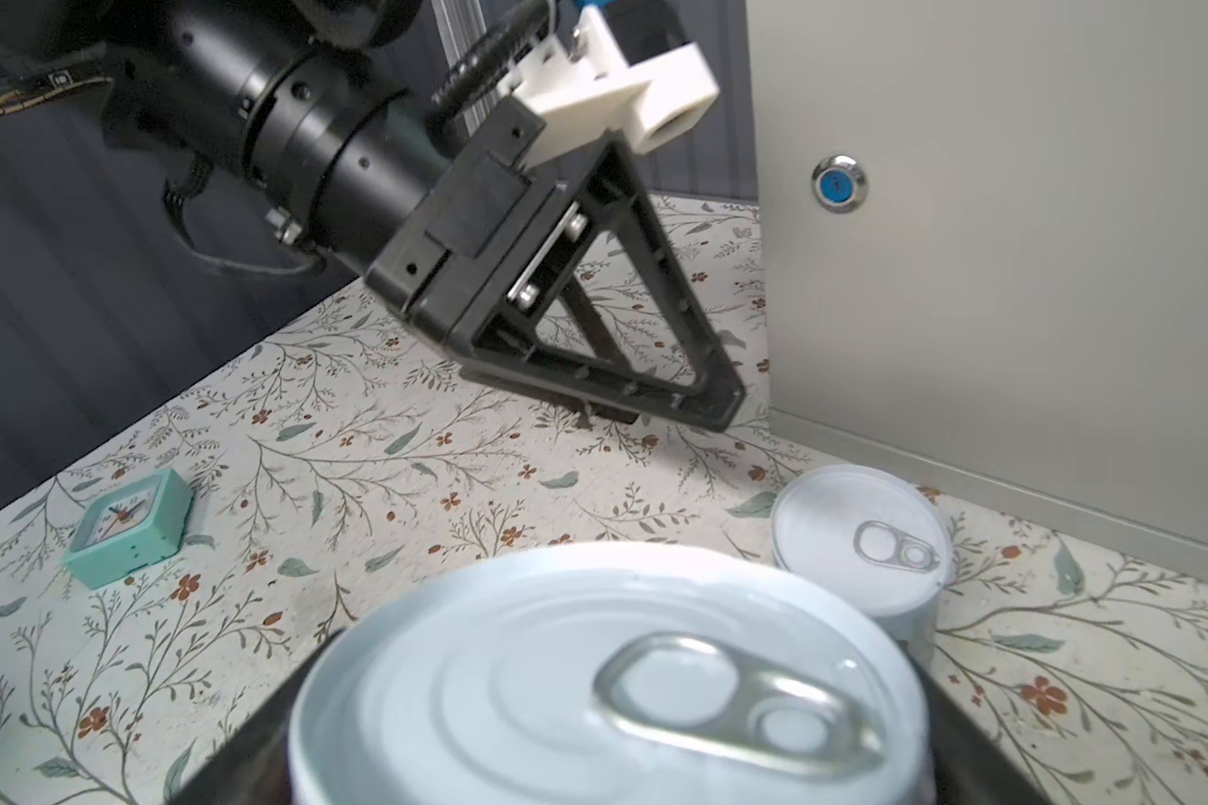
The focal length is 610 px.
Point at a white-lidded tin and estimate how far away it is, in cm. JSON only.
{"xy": [592, 706], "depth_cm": 8.6}
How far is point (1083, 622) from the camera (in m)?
0.281
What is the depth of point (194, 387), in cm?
59.8
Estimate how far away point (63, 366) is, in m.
0.567
